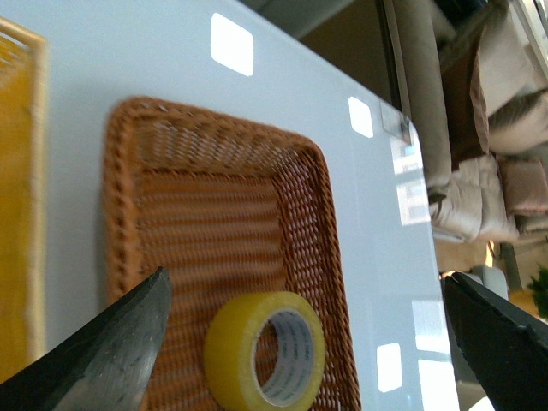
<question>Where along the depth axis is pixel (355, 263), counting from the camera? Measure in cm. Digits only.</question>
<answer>51.8</answer>
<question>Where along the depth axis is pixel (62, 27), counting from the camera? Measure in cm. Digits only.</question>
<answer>28.0</answer>
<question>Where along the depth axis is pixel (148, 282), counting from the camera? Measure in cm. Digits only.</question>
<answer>9.1</answer>
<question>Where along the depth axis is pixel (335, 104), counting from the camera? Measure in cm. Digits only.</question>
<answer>57.9</answer>
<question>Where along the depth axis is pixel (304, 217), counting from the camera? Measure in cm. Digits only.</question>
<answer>39.0</answer>
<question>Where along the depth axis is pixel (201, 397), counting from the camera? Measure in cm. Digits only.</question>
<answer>28.9</answer>
